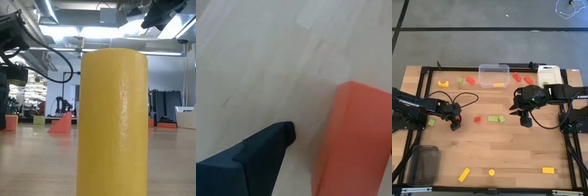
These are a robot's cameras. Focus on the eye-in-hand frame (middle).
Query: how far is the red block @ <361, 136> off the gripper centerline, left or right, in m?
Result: 0.011 meters right.
